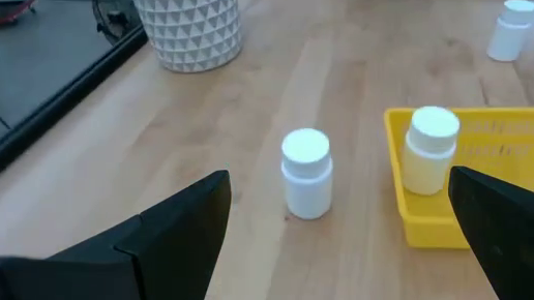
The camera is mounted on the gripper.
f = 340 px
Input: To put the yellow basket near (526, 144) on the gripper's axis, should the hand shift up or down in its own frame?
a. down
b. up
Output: a.
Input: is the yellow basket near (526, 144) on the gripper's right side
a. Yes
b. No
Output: a.
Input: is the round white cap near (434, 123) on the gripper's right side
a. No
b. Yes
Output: b.
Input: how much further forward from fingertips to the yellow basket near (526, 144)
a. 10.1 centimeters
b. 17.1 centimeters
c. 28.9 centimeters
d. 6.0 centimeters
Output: b.
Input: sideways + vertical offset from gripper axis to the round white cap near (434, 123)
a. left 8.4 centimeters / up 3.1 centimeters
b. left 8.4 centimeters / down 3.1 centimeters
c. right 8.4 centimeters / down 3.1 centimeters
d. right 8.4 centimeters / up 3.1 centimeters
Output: c.
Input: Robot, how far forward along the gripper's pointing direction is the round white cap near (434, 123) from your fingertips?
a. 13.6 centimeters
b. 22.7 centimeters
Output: a.
